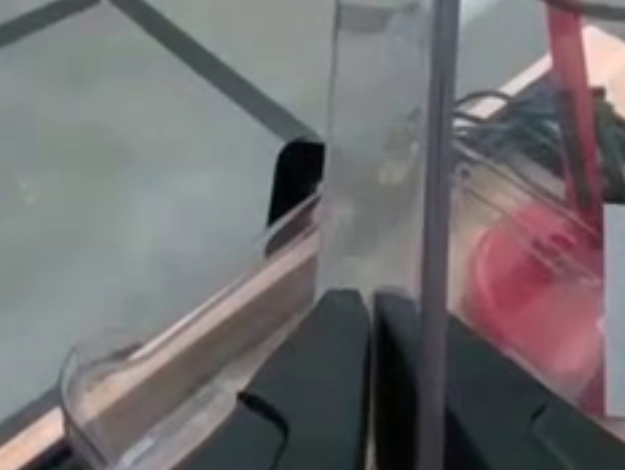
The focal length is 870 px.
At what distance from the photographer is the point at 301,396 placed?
76mm

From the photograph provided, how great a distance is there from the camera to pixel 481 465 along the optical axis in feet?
0.220

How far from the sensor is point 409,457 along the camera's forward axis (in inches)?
3.38

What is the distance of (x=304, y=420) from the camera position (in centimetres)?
7.1

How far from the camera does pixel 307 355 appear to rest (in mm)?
85

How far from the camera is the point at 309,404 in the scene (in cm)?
7.4

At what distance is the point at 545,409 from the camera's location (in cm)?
7.4

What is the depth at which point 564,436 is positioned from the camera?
7.0cm
